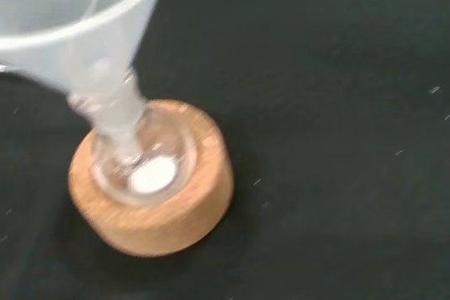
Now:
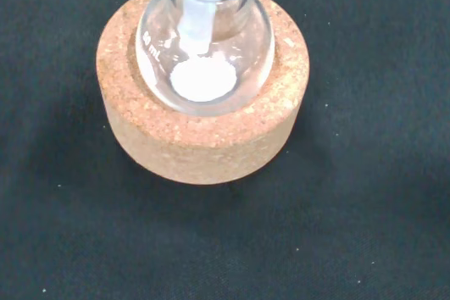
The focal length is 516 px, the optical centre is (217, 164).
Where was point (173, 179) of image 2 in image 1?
[135, 253]
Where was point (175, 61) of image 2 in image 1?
[115, 169]
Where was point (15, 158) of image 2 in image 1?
[26, 252]
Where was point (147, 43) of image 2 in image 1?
[95, 159]
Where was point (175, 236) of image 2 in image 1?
[136, 299]
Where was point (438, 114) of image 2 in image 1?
[350, 173]
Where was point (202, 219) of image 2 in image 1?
[157, 282]
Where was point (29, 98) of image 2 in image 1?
[36, 205]
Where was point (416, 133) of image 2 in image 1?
[330, 191]
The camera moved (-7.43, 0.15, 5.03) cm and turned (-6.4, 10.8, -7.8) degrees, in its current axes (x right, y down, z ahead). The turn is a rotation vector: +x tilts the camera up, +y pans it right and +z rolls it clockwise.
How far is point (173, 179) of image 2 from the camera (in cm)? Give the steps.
Same point in image 1: (135, 253)
Lens distortion: small
With the camera's turn undone = (135, 253) rotated by (6.4, -10.8, 7.8) degrees = (25, 178)
Disparity in x = 25 − 173 = -148 px
Pixels from centre = 25 − 217 = -192 px
Depth = (focal length × move right − pixels from centre × move ahead) ÷ disparity = (516 × (-7.43) − (-192) × 5.03) ÷ (-148) = (-3833.88 − (-965.76)) ÷ (-148) = -2868.12 ÷ (-148) = 19.4 cm
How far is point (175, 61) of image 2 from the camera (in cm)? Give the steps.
Same point in image 1: (115, 169)
Lens distortion: small
With the camera's turn undone = (115, 169) rotated by (6.4, -10.8, 7.8) degrees = (12, 88)
Disparity in x = 12 − 175 = -163 px
Pixels from centre = 12 − 217 = -205 px
Depth = (focal length × move right − pixels from centre × move ahead) ÷ disparity = (516 × (-7.43) − (-205) × 5.03) ÷ (-163) = (-3833.88 − (-1031.15)) ÷ (-163) = -2802.73 ÷ (-163) = 17.2 cm
